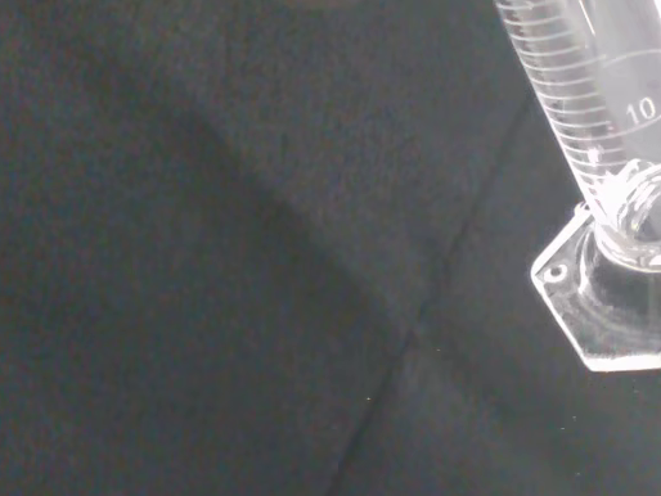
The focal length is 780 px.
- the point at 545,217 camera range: 37.8 cm
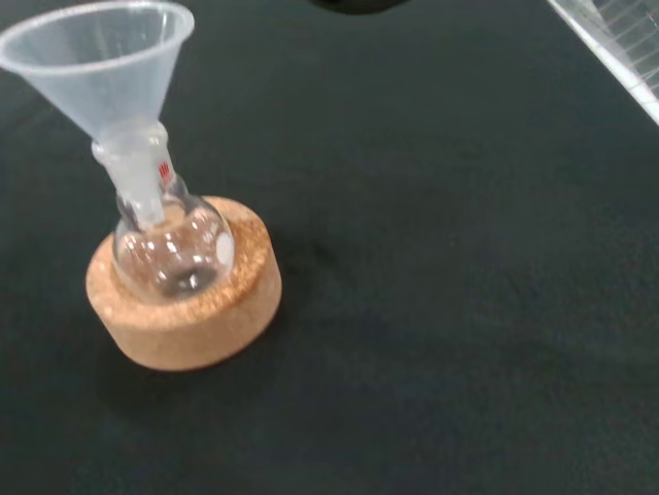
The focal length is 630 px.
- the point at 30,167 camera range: 38.7 cm
